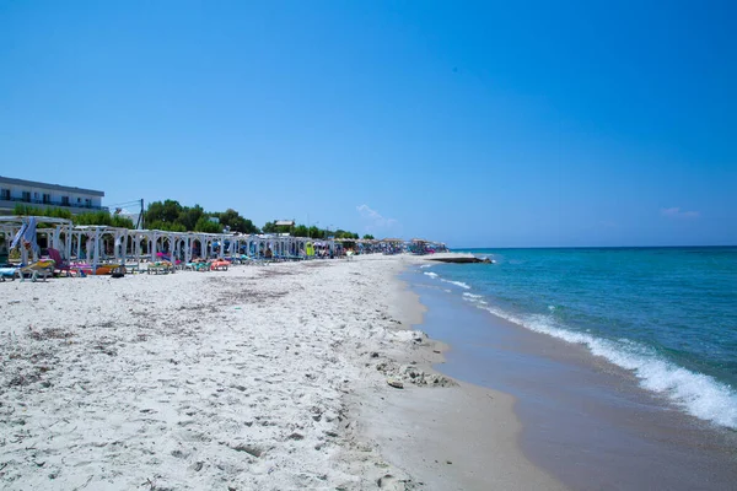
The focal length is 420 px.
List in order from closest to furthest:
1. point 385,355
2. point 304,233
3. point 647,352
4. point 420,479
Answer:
point 420,479, point 385,355, point 647,352, point 304,233

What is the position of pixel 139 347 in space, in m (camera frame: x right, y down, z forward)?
(-3.29, 1.47, 5.98)

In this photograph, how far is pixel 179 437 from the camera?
11.1ft

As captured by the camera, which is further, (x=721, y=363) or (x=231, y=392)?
(x=721, y=363)

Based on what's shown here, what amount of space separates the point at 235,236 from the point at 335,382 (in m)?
28.2

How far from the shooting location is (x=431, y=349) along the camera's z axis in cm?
879

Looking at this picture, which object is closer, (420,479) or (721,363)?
(420,479)

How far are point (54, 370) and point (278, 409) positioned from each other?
107 inches

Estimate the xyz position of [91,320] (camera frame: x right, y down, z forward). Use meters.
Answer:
(-5.11, 1.39, 7.68)

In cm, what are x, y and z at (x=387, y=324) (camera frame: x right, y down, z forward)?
(49, 204, 1073)

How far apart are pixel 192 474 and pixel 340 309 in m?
8.80

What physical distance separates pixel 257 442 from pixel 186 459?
599 mm

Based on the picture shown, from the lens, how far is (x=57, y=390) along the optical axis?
4.13 metres

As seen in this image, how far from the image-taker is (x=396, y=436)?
4.31 metres

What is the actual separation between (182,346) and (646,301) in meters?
18.6

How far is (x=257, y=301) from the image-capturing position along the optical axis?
1192cm

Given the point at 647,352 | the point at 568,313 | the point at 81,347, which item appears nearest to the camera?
the point at 81,347

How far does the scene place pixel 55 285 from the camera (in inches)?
524

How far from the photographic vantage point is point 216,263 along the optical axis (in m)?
24.6

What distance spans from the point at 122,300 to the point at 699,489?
37.6 ft

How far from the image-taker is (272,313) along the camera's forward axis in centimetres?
989

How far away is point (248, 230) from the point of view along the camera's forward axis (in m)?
65.1
